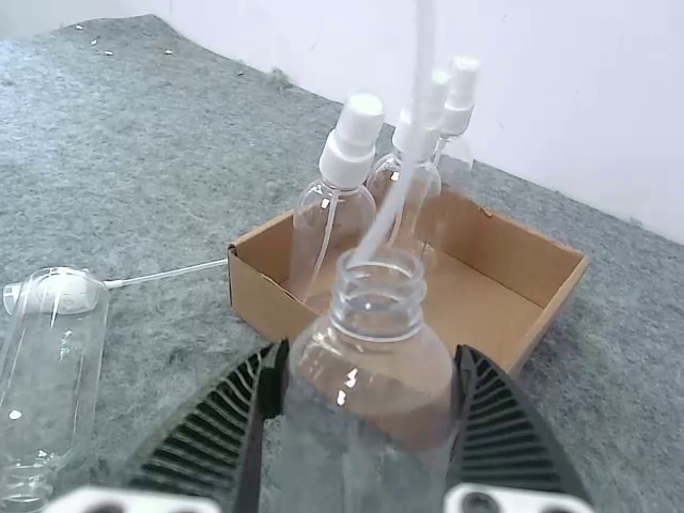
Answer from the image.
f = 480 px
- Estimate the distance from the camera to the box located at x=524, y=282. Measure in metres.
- around 0.330 metres
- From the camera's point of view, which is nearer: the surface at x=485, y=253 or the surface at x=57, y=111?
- the surface at x=485, y=253
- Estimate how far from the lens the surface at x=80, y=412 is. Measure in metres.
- around 0.235 metres
